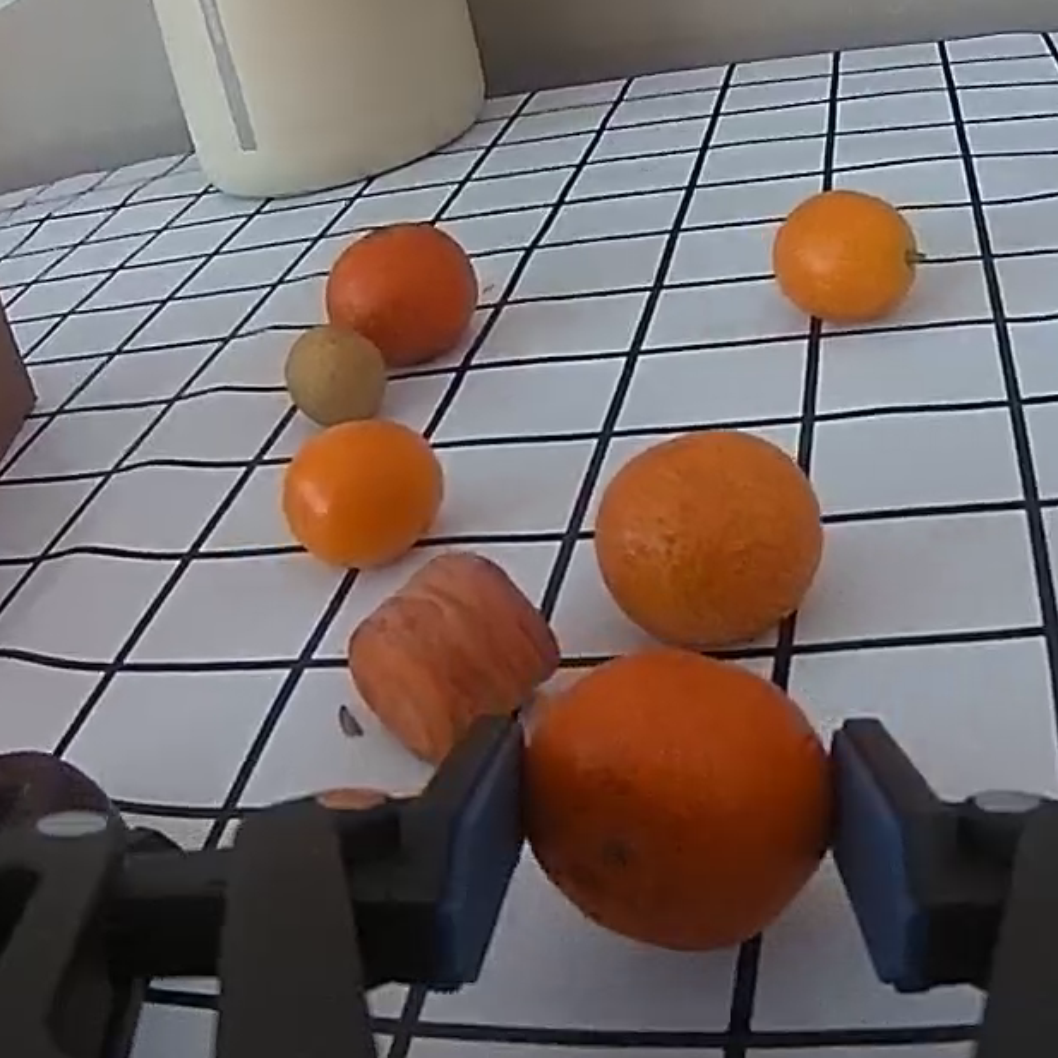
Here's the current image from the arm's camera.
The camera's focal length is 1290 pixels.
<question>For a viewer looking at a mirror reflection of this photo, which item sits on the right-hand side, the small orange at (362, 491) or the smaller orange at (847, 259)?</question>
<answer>the small orange</answer>
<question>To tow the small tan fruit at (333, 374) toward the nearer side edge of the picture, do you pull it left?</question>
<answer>yes</answer>
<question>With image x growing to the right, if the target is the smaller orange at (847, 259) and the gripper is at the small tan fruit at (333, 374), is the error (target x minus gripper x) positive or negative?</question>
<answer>positive</answer>
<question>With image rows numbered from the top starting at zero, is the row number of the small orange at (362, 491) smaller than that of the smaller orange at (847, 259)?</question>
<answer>no</answer>
